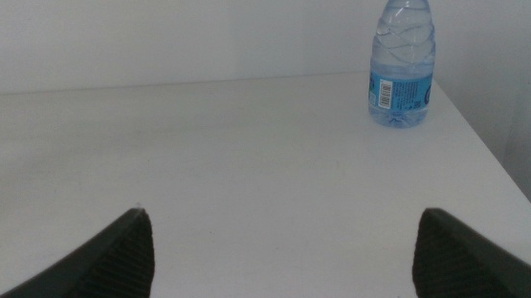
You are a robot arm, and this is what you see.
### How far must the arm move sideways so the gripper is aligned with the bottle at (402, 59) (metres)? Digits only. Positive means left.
-0.135

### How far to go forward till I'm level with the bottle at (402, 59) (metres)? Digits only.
0.337

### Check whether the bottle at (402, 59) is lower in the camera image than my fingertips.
no

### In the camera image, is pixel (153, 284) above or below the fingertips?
below

